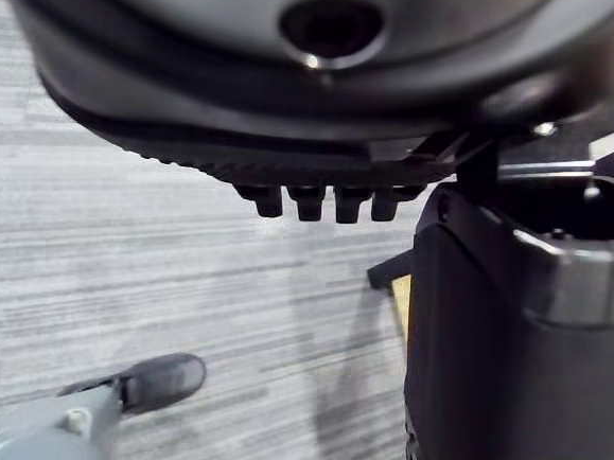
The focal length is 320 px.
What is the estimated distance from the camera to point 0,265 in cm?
51.3

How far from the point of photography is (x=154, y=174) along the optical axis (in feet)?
2.030

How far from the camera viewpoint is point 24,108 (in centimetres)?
60.0

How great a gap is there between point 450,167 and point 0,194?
28.08 inches

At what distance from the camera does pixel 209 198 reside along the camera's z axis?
2.071ft

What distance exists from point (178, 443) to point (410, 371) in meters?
0.540

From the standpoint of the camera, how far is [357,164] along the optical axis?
6.9 centimetres

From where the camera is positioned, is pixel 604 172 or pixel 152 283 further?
pixel 152 283

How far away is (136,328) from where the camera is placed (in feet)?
1.742

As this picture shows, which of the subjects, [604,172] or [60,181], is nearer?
[604,172]

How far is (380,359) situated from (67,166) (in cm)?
67.6

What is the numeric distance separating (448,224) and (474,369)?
0.099 feet

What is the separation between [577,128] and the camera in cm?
4.8

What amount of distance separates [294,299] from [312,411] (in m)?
0.201

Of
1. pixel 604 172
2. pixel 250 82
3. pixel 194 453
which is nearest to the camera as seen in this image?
pixel 250 82

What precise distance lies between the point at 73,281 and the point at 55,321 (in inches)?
2.52

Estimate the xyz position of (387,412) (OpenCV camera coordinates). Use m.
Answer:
(0.156, 0.354, 0.588)

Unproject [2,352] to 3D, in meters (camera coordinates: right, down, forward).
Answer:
(-0.441, 0.178, 0.477)

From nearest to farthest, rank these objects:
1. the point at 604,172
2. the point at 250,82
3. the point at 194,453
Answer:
1. the point at 250,82
2. the point at 604,172
3. the point at 194,453

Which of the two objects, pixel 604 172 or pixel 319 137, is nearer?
pixel 319 137

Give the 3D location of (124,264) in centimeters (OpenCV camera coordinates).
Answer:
(-30.6, 5.9, 55.6)

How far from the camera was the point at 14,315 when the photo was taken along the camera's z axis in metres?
0.496

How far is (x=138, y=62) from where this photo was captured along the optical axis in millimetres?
47
